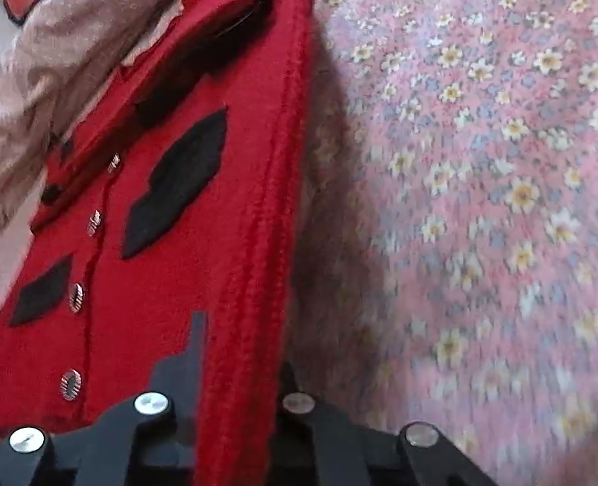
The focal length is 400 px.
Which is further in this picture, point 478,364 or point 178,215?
point 178,215

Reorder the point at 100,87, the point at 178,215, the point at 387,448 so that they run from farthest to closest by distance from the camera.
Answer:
the point at 100,87 → the point at 178,215 → the point at 387,448

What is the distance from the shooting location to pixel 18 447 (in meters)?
0.06

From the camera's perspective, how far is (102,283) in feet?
0.69

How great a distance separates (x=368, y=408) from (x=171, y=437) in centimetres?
7.0

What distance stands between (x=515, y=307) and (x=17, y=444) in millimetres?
126

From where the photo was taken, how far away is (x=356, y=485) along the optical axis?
0.06 m

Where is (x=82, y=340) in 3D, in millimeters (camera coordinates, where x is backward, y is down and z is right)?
(-194, 56, -117)

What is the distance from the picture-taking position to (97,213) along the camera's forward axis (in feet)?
0.86

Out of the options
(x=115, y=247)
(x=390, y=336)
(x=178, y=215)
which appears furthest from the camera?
(x=115, y=247)

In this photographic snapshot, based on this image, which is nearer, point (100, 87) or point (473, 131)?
point (473, 131)

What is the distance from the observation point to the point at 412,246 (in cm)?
13.2

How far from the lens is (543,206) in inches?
4.15

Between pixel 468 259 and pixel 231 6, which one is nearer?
pixel 468 259

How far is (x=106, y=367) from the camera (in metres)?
0.17

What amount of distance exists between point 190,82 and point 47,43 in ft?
1.44

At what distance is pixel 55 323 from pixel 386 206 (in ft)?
0.73

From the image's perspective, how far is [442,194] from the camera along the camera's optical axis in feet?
0.43

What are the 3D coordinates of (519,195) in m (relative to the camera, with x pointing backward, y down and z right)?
(-0.112, -0.013, 0.070)

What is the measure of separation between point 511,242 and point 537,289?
0.056 feet

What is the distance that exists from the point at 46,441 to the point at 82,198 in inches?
12.11

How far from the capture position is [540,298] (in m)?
0.10

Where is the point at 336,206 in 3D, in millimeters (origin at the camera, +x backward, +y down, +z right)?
(-159, -14, 15)
